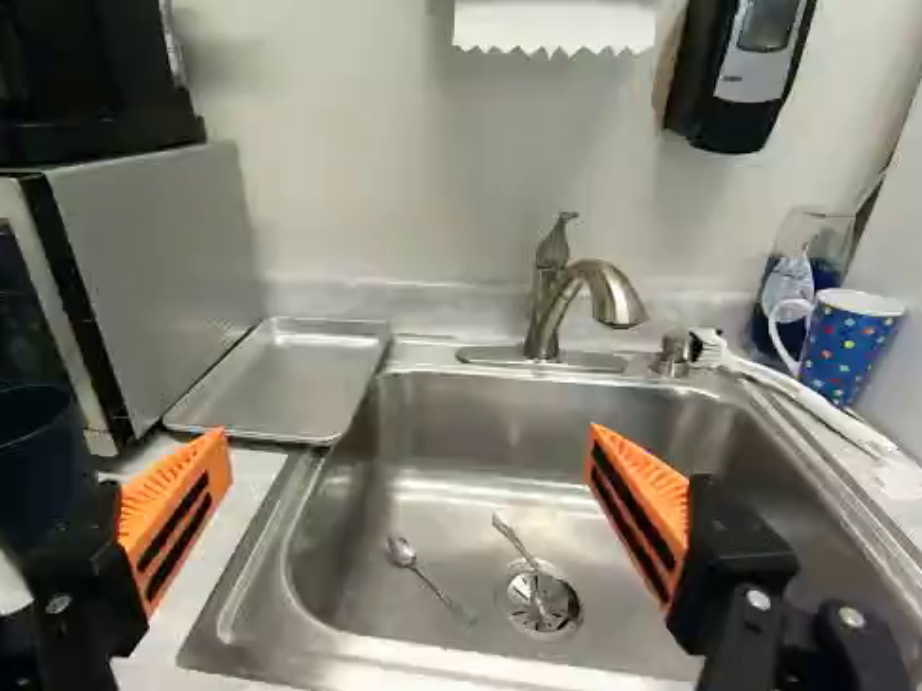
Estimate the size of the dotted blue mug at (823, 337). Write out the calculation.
True size ≈ 12.8 cm
Edges: (799, 379), (851, 291)
Size in pixels = √((851 − 799)² + (379 − 291)²) = 102 px
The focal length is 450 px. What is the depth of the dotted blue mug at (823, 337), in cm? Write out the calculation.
Depth = focal length × true size / size in pixels = 450 × 12.8 / 102 = 56.5 cm
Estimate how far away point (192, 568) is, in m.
0.40
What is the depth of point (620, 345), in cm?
76.0
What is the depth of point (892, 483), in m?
0.46
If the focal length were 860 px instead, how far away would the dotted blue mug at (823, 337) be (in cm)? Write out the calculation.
Depth = focal length × true size / size in pixels = 860 × 12.8 / 102 = 107.9 cm
